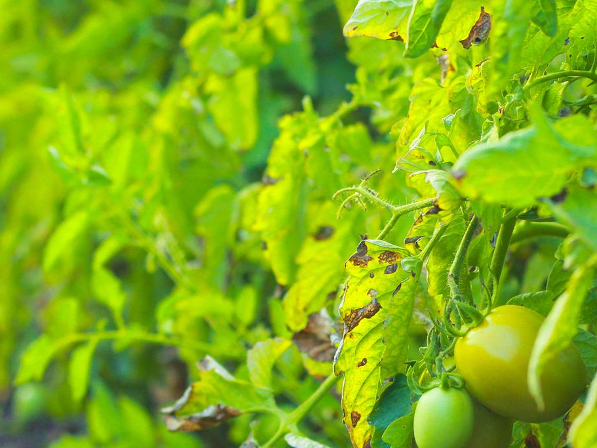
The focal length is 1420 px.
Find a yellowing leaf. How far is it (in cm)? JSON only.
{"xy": [365, 335], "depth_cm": 62.4}
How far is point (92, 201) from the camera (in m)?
0.85
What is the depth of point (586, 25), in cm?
60.5
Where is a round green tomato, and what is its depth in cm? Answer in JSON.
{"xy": [508, 366], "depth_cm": 57.5}
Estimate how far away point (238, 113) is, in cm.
86.9
